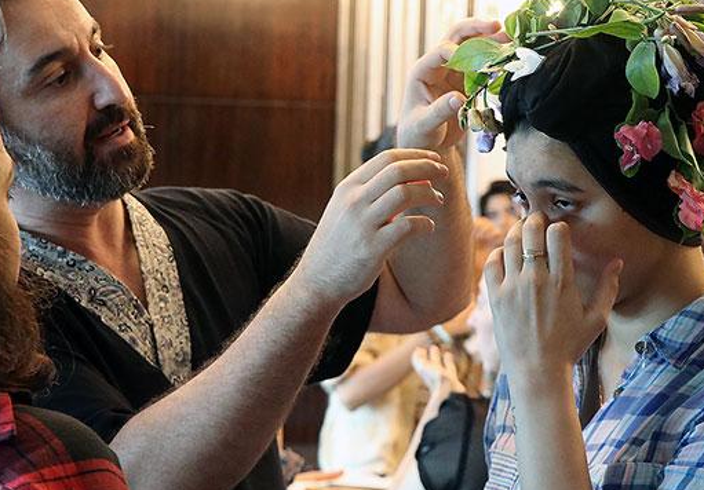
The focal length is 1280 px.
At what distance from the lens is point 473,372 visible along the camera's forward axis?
3877mm

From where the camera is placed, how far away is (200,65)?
5978 millimetres

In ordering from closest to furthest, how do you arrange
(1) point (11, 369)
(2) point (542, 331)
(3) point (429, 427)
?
1. (1) point (11, 369)
2. (2) point (542, 331)
3. (3) point (429, 427)

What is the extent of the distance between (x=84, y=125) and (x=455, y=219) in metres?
0.59

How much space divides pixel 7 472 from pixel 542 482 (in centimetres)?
59

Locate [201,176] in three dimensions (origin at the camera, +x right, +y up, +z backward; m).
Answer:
(-0.71, 0.32, -6.05)

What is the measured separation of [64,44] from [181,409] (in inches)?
24.5

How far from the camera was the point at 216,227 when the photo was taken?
2070mm

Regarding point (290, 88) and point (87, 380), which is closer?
point (87, 380)

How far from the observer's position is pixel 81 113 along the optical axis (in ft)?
6.28

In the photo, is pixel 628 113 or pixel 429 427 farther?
pixel 429 427

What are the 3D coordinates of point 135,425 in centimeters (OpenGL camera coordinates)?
(-28, -23, -164)

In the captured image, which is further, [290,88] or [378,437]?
[290,88]

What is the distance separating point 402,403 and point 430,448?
4.45ft

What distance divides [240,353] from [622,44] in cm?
60

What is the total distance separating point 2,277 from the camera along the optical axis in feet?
3.72

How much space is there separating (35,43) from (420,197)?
0.71 meters

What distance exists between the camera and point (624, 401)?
1501mm

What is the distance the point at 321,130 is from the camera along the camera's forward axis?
6.09 m

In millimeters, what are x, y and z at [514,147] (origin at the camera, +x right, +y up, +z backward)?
(196, 117, -1544)

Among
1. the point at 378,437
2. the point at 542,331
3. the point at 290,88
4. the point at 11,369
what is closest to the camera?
the point at 11,369

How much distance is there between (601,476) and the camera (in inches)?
56.4

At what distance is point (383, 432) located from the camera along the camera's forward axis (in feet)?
13.2
